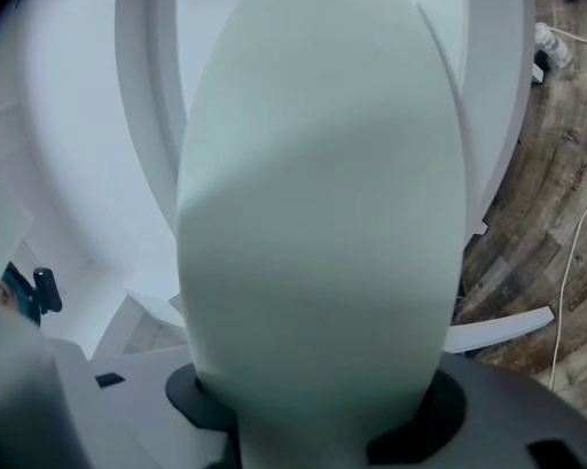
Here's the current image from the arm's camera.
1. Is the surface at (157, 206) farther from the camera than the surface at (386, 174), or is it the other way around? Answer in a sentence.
Of the two, the surface at (157, 206) and the surface at (386, 174), the farther is the surface at (157, 206).
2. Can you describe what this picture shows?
A large, smooth, pale green rounded shape fills the middle of a close-up view, with white curved surfaces behind it and a wood-look floor on the right.
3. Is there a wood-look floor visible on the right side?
Yes, it is.
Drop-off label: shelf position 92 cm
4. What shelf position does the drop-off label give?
The label gives a shelf position of 92 cm.
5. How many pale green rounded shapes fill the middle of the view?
Just one
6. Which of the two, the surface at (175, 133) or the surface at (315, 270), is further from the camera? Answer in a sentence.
Between the surface at (175, 133) and the surface at (315, 270), the greater distance from the camera belongs to the surface at (175, 133).
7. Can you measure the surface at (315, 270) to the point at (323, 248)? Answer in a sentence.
The distance of the surface at (315, 270) from the point at (323, 248) is about 0.6 cm.
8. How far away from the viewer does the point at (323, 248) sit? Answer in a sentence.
From the lens, the point at (323, 248) is about 4.6 cm away.
